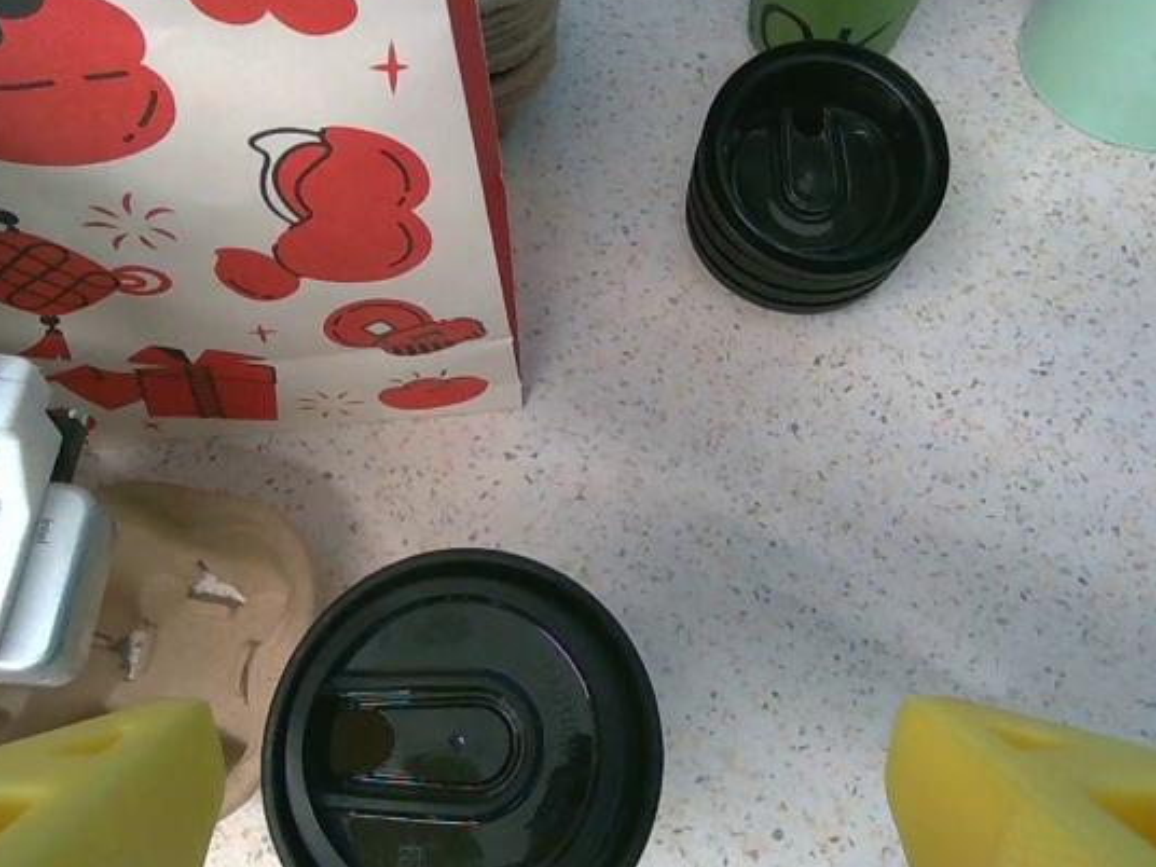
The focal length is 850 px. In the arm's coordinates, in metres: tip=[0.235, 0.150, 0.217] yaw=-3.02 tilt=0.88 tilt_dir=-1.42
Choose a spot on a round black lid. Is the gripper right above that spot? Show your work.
Round black lid: pixel (462, 742)
Going straight down, the gripper lands at: (566, 769)
Offset right in the image ≈ -0.023 m
Offset up in the image ≈ 0.005 m
Image right, in the arm's axes = (cos(yaw), sin(yaw)) = (cos(-3.02), sin(-3.02)) = (-0.993, -0.121)
Image up, in the arm's axes = (-sin(yaw), cos(yaw)) = (0.121, -0.993)
Move = offset right × image right + offset up × image up = -0.023 × (-0.993, -0.121) + 0.005 × (0.121, -0.993) = (0.023, -0.002) m
New position = tip + move = (0.235, 0.150) + (0.023, -0.002) = (0.258, 0.148) m
Distance to move = √(0.023² + (-0.002)²) = 0.023 m
Lined up (within 0.02 m)? 0.023 ≥ 0.02, so no
